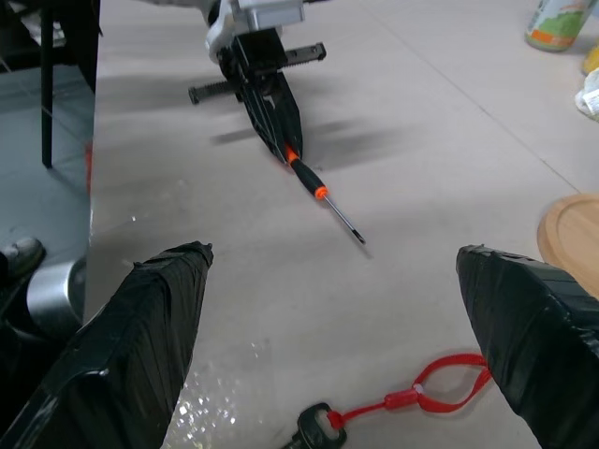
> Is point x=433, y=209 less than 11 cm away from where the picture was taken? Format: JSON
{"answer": false}
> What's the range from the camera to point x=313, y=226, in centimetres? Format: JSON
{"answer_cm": 26.6}
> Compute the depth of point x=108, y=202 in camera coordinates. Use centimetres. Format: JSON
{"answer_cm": 27.9}
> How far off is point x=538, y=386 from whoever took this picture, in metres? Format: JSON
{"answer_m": 0.066}
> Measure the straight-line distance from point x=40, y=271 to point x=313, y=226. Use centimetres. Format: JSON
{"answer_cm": 28.7}
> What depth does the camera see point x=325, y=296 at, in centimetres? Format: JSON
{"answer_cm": 23.0}
